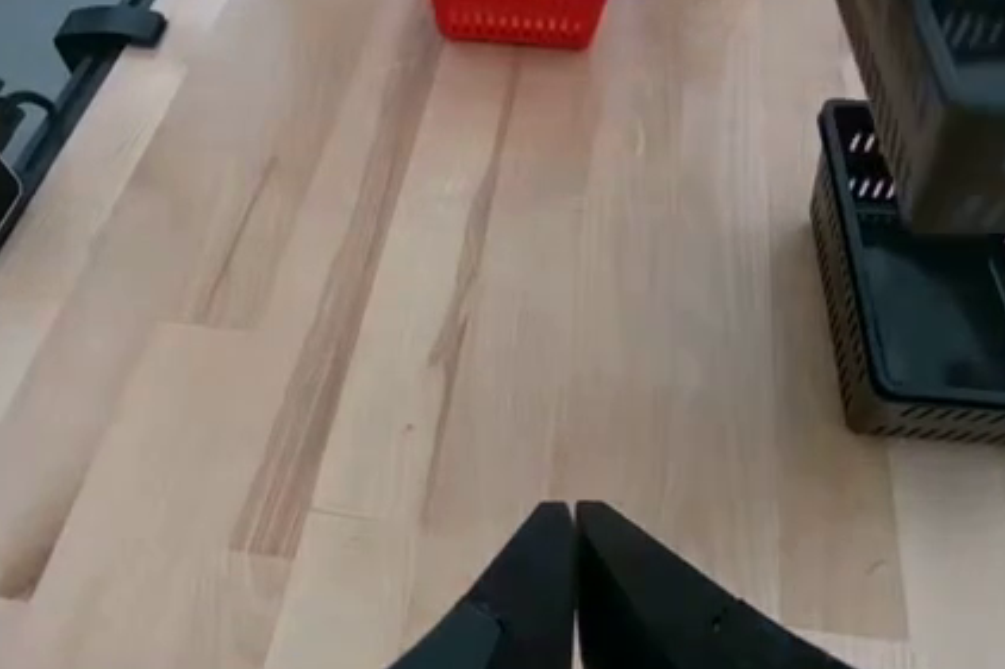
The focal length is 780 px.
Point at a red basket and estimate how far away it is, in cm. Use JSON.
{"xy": [501, 3], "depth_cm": 41.7}
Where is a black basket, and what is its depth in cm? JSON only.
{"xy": [1003, 346], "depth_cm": 34.3}
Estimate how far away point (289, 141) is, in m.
0.405
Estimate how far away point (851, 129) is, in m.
0.347
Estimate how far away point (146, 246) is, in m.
0.368
